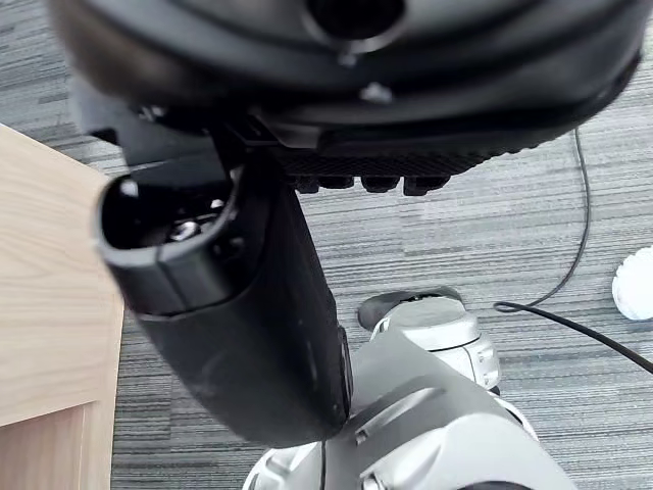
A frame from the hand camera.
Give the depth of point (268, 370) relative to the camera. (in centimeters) 7.1
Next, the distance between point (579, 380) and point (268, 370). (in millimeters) 660
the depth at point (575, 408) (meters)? 0.519
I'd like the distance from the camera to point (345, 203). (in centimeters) 66.2
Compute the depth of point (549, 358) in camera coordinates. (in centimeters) 54.0
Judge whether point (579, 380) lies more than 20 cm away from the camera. yes
